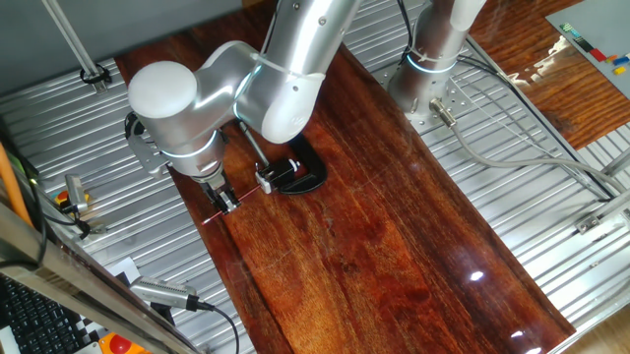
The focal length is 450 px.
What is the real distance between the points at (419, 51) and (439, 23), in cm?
9.6
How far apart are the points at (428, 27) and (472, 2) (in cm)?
11.5
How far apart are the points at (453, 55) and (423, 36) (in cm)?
8.9
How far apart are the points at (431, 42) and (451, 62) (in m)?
0.090
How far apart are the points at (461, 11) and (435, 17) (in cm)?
6.7
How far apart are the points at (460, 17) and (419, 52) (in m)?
0.142
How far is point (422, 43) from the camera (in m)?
1.022
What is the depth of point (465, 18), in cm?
92.9
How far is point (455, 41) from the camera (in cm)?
99.8
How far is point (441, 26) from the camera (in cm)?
96.0
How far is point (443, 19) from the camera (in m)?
0.944
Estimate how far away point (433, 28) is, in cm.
97.6
